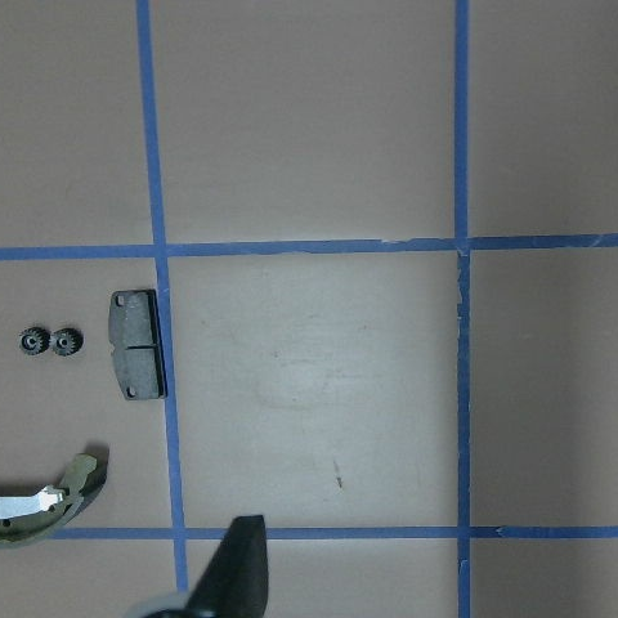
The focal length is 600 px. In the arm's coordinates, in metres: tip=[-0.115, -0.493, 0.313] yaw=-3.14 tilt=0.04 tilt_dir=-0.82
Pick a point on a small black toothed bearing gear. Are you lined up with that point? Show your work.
Small black toothed bearing gear: pixel (32, 341)
Spot straight below the gripper: (429, 350)
Error right in the image ≈ -0.320 m
Error up in the image ≈ 0.012 m
Image right, in the arm's axes = (cos(yaw), sin(yaw)) = (cos(-3.14), sin(-3.14)) = (-1.000, -0.002)
Image up, in the arm's axes = (-sin(yaw), cos(yaw)) = (0.002, -1.000)
Move = error right · image right + error up · image up = -0.320 · (-1.000, -0.002) + 0.012 · (0.002, -1.000) = (0.320, -0.011) m
New position = tip + move = (-0.115, -0.493) + (0.320, -0.011) = (0.205, -0.504) m
Length of the move = √(0.320² + (-0.011)²) = 0.320 m
Lined up (within 0.02 m)? 0.320 ≥ 0.02, so no
